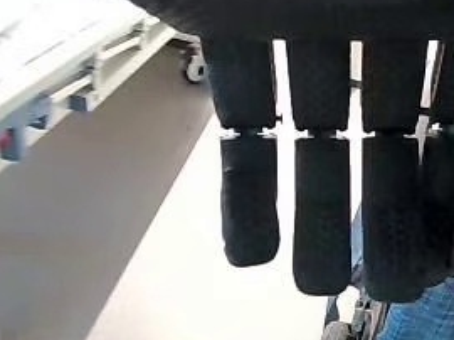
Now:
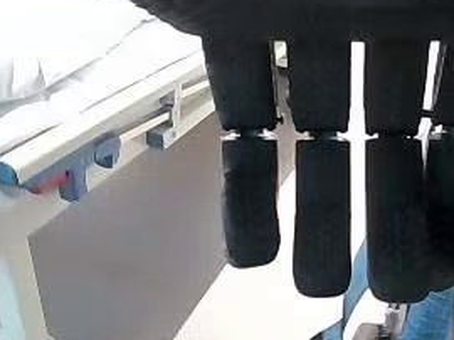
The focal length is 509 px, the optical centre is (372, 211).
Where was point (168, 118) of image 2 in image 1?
[91, 81]
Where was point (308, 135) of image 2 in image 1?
on the gripper
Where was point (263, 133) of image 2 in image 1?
on the gripper
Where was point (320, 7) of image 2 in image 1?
on the gripper
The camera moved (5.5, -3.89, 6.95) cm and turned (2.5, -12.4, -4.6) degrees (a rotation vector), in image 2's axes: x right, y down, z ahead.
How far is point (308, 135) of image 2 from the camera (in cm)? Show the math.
Same point in image 1: it moves with the camera, so can't triangulate
Depth ≈ 11.8 cm
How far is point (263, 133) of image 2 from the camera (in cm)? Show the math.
Same point in image 1: it moves with the camera, so can't triangulate
Depth ≈ 12.2 cm
